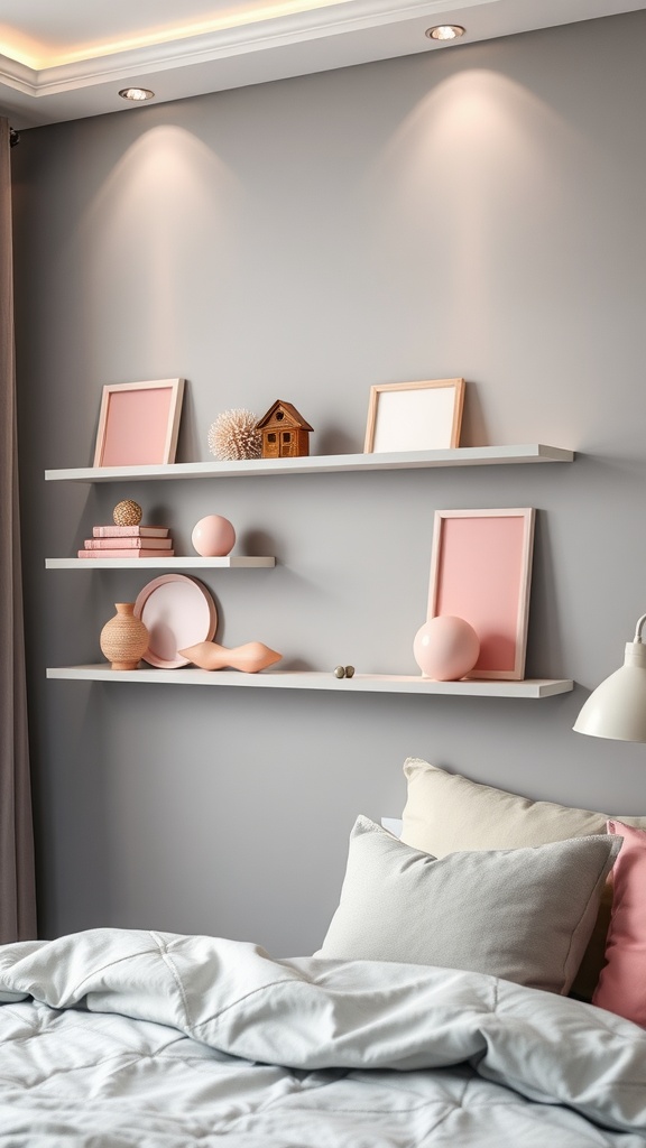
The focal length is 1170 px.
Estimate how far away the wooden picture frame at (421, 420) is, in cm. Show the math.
Edge pixels: (368, 415), (462, 415)
Physical size ≈ 22.4 cm
Size in the image = 462 - 368 = 94 px
Distance from the camera = focal length * physical size / size in the image = 1170 * 22.4 / 94 = 278.8 cm
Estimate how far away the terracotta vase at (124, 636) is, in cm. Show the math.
Edge pixels: (124, 603), (124, 670)
Physical size ≈ 17.6 cm
Size in the image = 670 - 603 = 67 px
Distance from the camera = focal length * physical size / size in the image = 1170 * 17.6 / 67 = 307.3 cm
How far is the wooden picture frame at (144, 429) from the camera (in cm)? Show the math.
Edge pixels: (98, 422), (180, 422)
Physical size ≈ 22.2 cm
Size in the image = 180 - 98 = 82 px
Distance from the camera = focal length * physical size / size in the image = 1170 * 22.2 / 82 = 316.8 cm
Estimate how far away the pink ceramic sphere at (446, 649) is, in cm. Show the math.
Edge pixels: (412, 648), (479, 648)
Physical size ≈ 14.8 cm
Size in the image = 479 - 412 = 67 px
Distance from the camera = focal length * physical size / size in the image = 1170 * 14.8 / 67 = 258.4 cm
